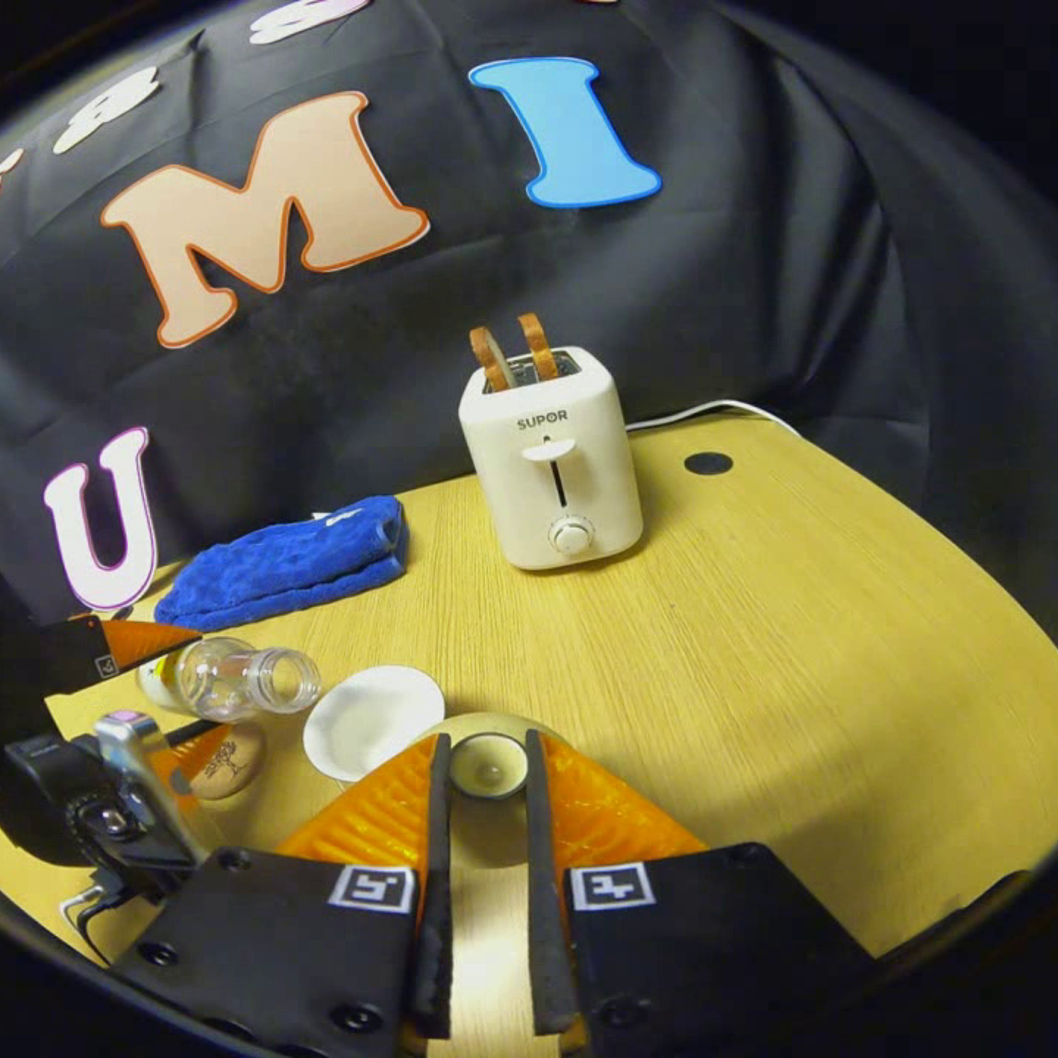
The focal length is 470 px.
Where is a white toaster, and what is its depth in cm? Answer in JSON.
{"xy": [548, 443], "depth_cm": 33.4}
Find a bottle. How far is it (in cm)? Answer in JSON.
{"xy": [215, 681], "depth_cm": 22.7}
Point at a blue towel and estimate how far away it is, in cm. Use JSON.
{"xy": [300, 563], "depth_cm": 49.1}
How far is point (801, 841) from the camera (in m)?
0.144
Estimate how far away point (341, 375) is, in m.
0.561
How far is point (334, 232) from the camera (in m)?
0.429
